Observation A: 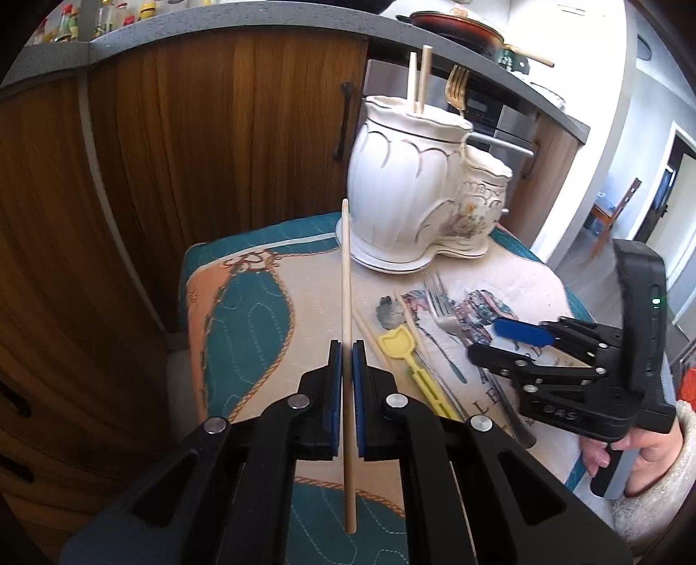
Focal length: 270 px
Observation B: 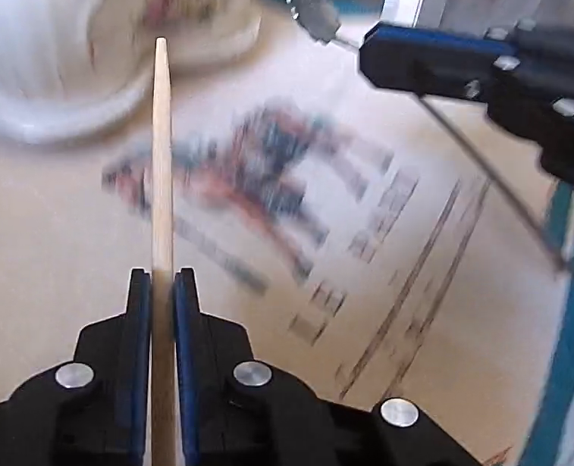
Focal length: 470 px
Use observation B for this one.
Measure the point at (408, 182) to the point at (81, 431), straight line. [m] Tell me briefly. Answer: 0.214 m
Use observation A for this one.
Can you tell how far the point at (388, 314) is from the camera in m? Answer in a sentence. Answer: I'd say 0.217 m.
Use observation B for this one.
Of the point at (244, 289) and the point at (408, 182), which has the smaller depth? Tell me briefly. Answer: The point at (244, 289), I think.
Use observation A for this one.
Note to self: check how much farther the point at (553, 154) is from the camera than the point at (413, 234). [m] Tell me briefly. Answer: 0.464 m, approximately.
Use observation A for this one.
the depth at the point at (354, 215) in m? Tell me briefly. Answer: 0.227 m, roughly.
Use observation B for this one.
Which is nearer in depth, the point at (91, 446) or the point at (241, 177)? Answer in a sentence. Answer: The point at (91, 446) is in front.
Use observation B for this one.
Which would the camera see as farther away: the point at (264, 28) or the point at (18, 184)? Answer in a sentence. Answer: The point at (264, 28) sits farther back.
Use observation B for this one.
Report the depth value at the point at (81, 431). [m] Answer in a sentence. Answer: It's 0.066 m away.
